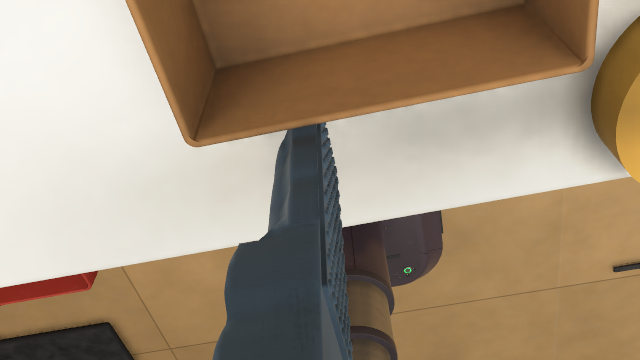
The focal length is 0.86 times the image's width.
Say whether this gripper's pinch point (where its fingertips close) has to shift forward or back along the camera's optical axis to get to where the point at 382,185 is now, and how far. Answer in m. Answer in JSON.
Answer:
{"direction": "forward", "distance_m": 0.063}

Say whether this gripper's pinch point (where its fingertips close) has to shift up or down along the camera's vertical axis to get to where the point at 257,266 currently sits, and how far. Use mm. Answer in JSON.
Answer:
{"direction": "down", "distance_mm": 34}

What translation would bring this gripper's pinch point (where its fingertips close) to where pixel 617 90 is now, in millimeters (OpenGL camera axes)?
(114, 21, -16)

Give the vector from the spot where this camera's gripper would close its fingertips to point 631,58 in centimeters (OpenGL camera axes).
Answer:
(11.7, 3.3, -1.1)

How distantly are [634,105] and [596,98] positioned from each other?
0.073ft

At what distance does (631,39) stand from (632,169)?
0.054 metres

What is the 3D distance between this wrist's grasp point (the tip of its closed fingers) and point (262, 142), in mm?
56

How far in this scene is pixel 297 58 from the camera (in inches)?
8.49

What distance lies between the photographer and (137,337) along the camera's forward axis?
1.709m

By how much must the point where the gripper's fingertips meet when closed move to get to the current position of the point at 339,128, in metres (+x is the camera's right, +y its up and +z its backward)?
(0.005, 0.009, -0.043)

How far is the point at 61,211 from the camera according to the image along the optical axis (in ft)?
0.889

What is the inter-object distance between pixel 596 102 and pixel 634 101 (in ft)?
0.075

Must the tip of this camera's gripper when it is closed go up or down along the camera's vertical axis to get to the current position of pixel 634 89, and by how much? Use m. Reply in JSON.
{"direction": "up", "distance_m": 0.020}

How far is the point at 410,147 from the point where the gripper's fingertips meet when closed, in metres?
0.063

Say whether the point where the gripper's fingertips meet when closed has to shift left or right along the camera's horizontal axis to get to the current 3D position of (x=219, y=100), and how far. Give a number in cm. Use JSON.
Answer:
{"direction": "left", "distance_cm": 4.0}

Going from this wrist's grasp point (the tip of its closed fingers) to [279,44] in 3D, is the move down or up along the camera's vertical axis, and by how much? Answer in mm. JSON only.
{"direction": "up", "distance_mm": 40}

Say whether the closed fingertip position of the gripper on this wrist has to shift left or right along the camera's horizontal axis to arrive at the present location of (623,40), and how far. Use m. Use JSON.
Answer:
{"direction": "right", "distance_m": 0.118}

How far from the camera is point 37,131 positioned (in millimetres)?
244

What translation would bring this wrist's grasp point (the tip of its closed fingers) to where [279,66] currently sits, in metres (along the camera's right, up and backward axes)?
(-0.020, 0.030, -0.010)

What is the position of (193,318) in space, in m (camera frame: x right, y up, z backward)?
(-0.382, -0.418, -1.663)
